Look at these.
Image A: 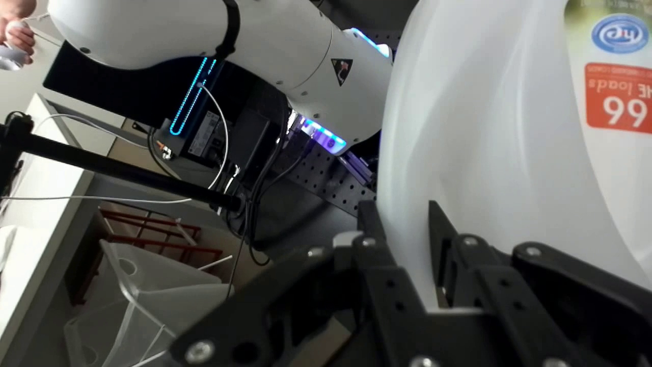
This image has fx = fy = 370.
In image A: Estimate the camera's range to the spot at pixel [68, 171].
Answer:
About 42.6 inches.
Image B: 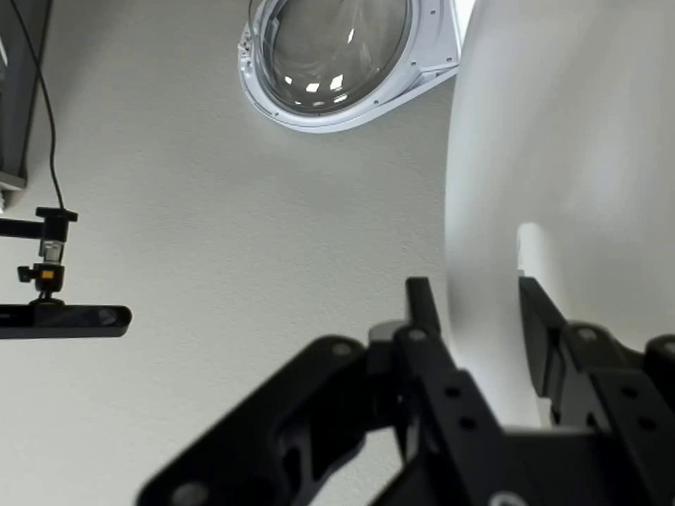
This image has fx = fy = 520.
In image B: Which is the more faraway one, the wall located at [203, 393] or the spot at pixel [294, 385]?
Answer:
The wall located at [203, 393] is the more distant one.
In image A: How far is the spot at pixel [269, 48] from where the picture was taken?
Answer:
16.7 inches or so.
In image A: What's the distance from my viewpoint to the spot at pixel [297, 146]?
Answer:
Roughly 23.8 inches from the viewpoint.
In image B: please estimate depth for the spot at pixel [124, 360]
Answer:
It's roughly 52.9 inches from the lens.
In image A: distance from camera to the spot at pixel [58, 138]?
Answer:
The spot at pixel [58, 138] sits about 50.4 inches away.
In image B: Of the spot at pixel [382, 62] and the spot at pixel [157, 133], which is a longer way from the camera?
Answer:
The spot at pixel [157, 133], by depth.
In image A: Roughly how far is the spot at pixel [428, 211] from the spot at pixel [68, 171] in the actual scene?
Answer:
Roughly 48.1 inches in a straight line.
